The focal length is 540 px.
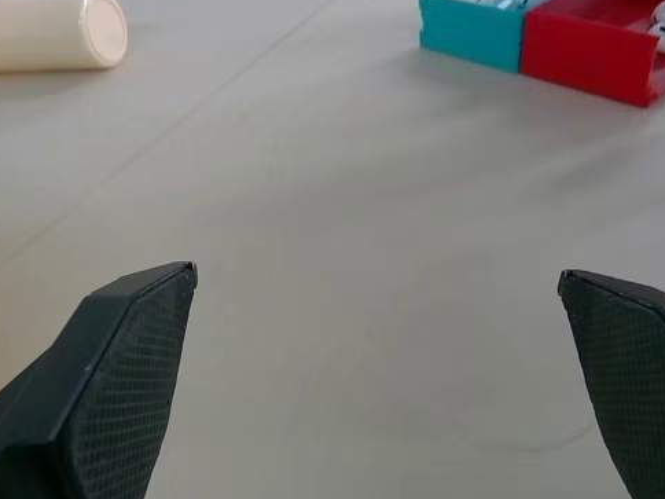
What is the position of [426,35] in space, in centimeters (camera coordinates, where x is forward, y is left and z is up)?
(36.3, -6.3, 14.5)

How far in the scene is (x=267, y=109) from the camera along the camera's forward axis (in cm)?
33.8

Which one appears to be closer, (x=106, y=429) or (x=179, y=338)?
(x=106, y=429)

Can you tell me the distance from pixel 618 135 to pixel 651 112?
0.094ft

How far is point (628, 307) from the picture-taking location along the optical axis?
0.256ft

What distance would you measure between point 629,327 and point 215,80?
35.6 centimetres

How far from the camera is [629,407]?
7.6 cm

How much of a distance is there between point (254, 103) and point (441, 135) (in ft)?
0.424

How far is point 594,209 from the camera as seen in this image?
219 mm

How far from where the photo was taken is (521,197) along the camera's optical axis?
23.2 centimetres

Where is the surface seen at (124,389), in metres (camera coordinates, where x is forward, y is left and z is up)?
(0.068, 0.026, -0.018)

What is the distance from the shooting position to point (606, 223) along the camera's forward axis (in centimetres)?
21.1

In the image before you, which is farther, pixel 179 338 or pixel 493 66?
pixel 493 66

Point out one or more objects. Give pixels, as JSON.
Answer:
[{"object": "red tray", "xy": [638, 24]}]

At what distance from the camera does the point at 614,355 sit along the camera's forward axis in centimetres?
8.1

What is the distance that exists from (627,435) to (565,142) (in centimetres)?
21.0

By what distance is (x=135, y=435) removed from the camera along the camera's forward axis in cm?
7.1

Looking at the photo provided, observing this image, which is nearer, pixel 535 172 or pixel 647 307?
pixel 647 307
